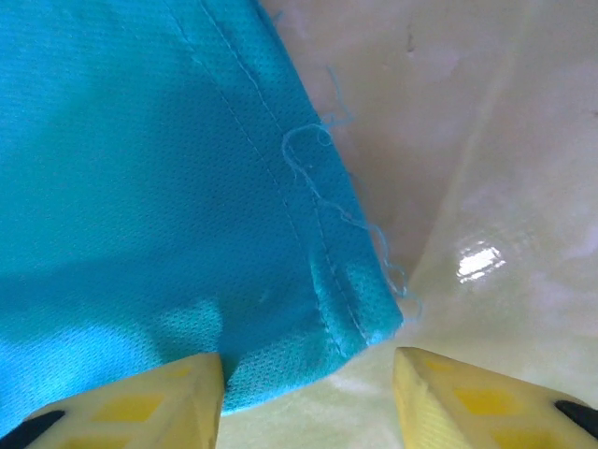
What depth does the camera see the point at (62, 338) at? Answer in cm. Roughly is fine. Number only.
10

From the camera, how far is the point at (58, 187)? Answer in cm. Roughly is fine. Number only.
10

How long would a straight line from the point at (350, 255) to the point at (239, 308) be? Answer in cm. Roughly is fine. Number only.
3

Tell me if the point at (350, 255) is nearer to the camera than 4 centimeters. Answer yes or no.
No

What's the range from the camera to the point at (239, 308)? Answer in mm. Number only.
94

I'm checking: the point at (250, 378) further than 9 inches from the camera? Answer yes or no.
No

